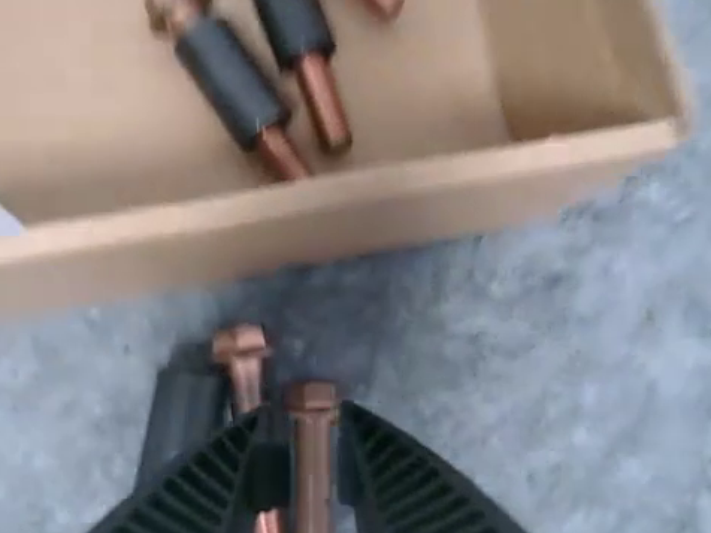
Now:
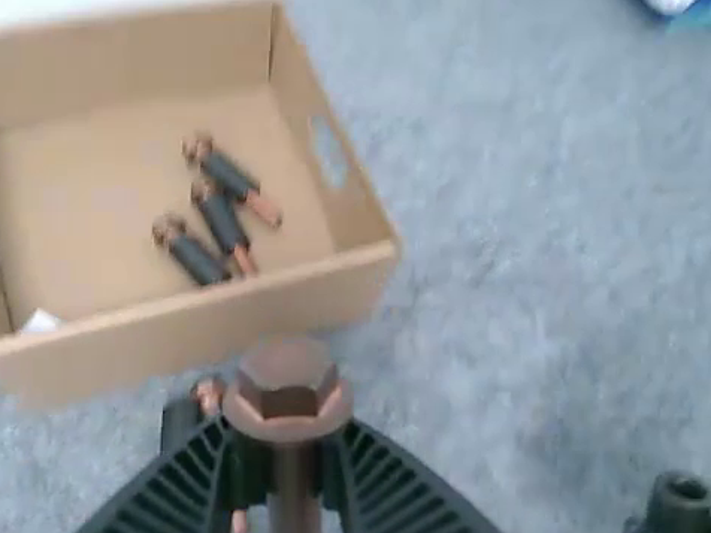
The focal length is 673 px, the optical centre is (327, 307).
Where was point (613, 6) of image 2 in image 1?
out of view
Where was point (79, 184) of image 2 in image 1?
out of view
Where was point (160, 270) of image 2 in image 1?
[158, 79]
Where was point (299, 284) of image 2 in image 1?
[441, 193]
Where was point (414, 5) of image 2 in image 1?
out of view
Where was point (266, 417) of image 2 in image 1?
moved
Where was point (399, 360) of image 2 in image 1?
[577, 310]
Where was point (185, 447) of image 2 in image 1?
on the gripper
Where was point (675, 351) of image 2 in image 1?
out of view
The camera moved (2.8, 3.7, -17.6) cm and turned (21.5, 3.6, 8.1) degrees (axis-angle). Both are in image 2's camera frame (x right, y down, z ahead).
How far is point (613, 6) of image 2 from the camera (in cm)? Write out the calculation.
Same point in image 1: out of view, so can't triangulate
Depth by eye ≈ 54.8 cm
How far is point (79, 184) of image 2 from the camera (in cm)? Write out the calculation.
Same point in image 1: out of view, so can't triangulate
Depth by eye ≈ 39.3 cm
